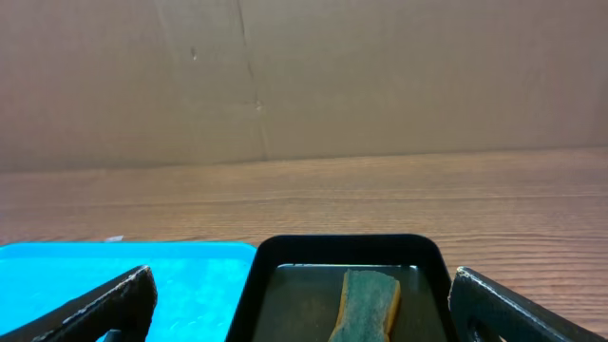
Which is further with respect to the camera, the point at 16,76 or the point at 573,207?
the point at 16,76

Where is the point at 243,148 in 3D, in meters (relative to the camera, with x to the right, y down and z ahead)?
(-0.122, -0.044, 0.651)

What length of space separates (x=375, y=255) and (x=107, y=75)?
609 mm

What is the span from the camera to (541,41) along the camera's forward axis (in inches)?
19.50

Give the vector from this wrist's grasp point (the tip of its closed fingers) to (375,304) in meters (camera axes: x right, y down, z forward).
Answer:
(0.065, 0.082, 0.172)

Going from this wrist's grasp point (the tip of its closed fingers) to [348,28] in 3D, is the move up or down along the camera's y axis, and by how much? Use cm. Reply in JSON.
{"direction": "up", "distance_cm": 27.3}

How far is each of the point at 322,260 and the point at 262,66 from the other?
0.376 metres

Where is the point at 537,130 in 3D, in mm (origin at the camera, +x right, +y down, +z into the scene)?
(434, -72, 561)

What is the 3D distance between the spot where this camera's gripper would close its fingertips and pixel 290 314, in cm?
22.8

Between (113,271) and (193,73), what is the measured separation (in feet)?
1.223

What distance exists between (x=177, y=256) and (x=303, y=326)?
19.7 centimetres

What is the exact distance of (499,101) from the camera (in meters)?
0.546

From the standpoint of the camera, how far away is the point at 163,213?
0.509 m

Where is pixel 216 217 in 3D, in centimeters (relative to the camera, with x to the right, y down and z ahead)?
(-13.2, 7.4, 47.9)

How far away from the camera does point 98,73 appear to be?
61.1 centimetres

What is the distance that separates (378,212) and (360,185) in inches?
3.30

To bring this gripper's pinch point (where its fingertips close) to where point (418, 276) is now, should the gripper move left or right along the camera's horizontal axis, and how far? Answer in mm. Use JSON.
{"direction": "right", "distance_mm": 122}

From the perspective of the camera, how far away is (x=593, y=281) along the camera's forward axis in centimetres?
29.9

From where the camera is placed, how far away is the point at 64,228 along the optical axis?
1.636 feet

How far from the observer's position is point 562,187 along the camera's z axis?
0.450 metres

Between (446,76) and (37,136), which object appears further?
(37,136)

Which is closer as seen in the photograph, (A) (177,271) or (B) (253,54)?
(A) (177,271)

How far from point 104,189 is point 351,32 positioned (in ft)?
1.843

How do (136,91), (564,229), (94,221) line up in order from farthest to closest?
(136,91), (94,221), (564,229)

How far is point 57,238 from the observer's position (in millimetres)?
471

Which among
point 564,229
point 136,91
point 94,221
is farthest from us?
point 136,91

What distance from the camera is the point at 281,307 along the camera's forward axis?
306mm
